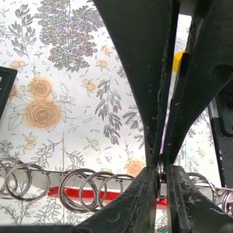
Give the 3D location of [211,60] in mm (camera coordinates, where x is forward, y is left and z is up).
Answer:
(92, -29, 17)

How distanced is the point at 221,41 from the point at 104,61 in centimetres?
40.7

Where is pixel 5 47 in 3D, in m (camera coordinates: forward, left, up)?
(0.473, 0.154, 0.097)

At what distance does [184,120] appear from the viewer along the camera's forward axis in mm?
121

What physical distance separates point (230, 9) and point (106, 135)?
0.35 m

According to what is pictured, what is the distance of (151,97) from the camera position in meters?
0.12

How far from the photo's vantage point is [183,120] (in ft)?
0.40

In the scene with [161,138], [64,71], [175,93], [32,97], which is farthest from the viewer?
[64,71]

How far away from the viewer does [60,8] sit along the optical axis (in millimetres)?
529

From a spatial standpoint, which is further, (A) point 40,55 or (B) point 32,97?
(A) point 40,55

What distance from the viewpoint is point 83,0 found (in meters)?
0.55

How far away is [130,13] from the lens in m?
0.08

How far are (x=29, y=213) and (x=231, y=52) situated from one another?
0.32 metres

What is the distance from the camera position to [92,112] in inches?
17.01

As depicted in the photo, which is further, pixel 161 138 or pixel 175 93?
pixel 161 138

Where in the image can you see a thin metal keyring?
[160, 175]

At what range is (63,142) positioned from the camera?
15.89 inches

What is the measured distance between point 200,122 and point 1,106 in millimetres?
263
